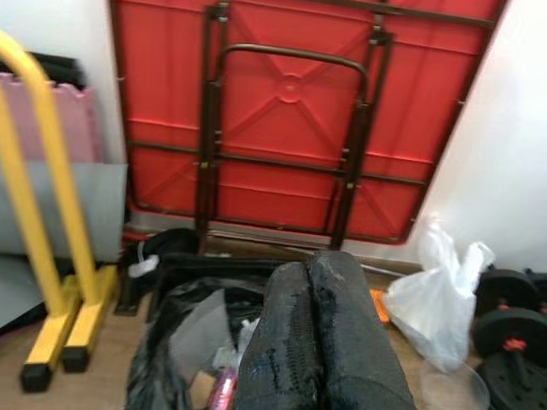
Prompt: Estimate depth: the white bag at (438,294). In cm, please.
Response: Looks like 106.8 centimeters.

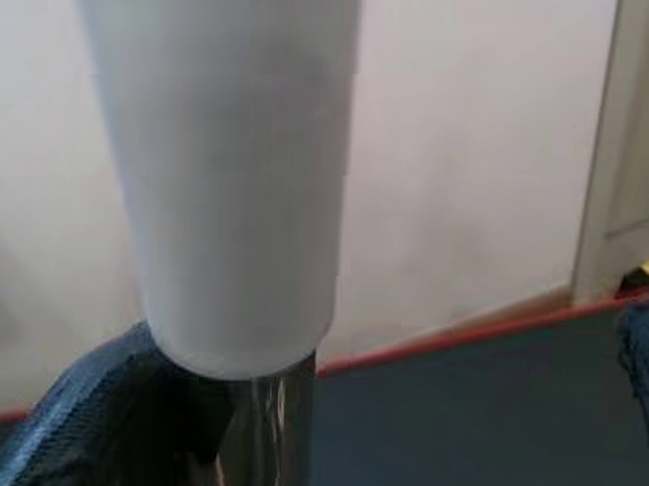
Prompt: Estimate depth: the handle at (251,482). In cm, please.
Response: Looks like 8.4 centimeters.

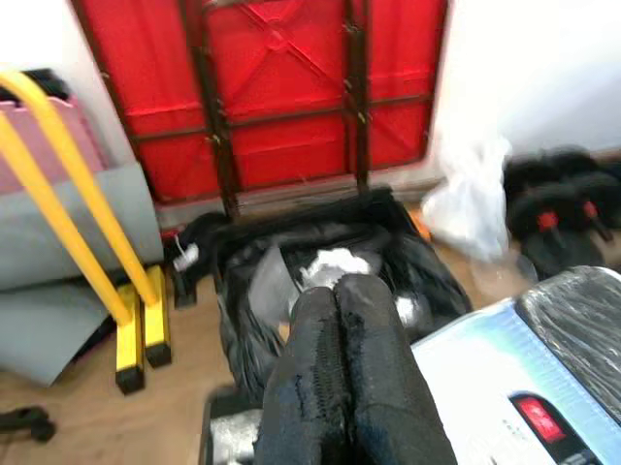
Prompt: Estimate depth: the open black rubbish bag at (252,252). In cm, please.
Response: Looks like 92.7 centimeters.

